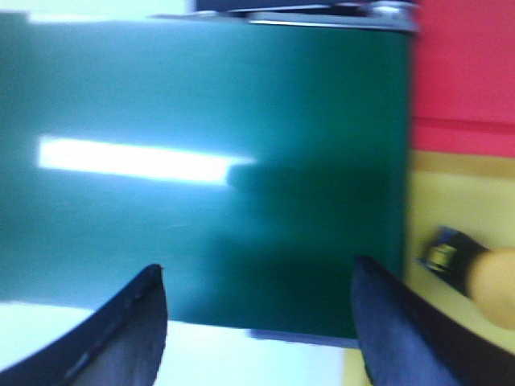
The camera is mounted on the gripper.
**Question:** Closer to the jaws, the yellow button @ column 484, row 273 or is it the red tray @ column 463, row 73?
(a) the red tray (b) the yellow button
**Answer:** b

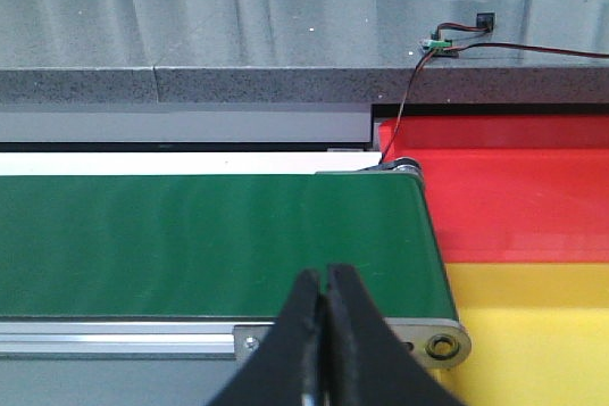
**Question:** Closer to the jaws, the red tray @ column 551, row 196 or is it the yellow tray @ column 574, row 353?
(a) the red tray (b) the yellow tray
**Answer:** b

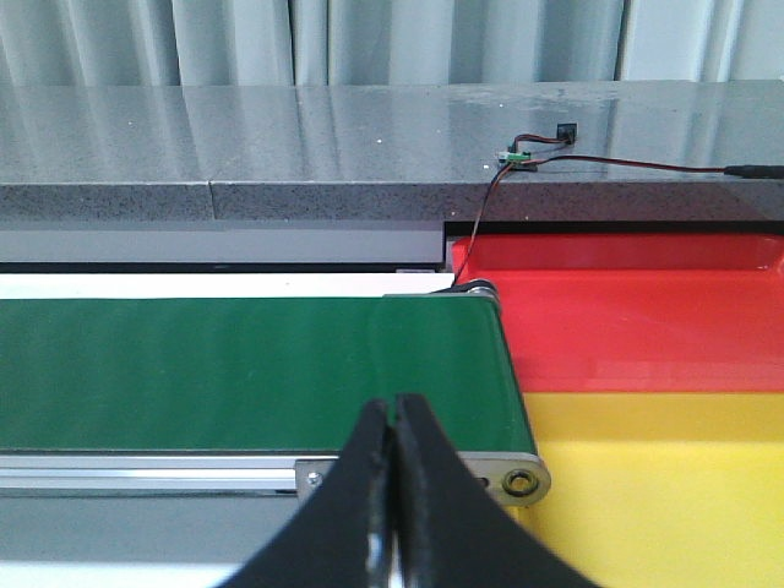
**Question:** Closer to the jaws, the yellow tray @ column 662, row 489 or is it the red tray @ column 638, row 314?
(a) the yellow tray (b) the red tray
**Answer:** a

